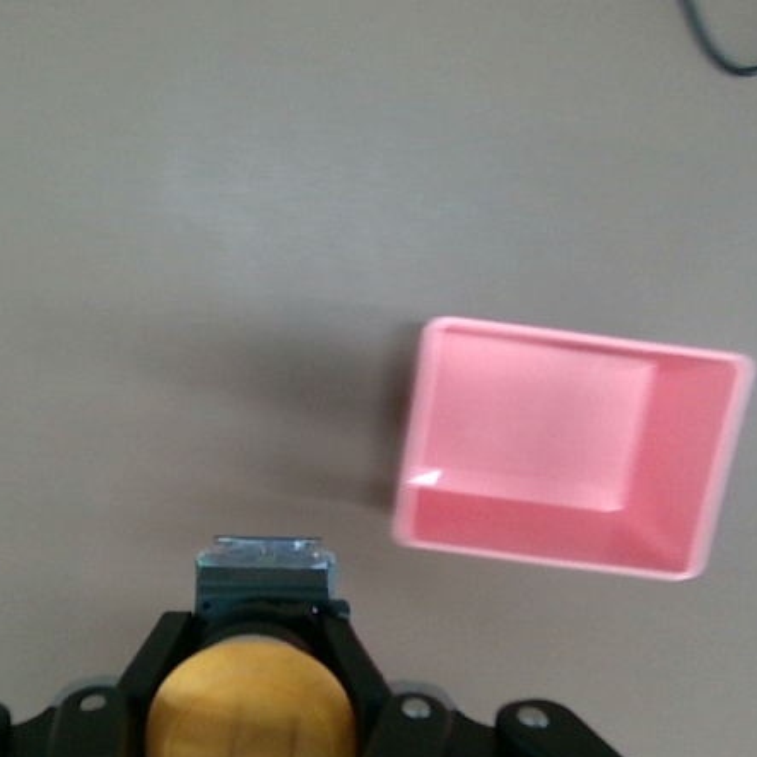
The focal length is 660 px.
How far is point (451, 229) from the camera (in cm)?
35.2
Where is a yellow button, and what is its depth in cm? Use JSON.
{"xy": [250, 733], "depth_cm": 11.9}
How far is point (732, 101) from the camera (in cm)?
33.5
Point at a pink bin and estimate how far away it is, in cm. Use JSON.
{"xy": [564, 448], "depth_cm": 37.2}
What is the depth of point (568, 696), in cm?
40.1
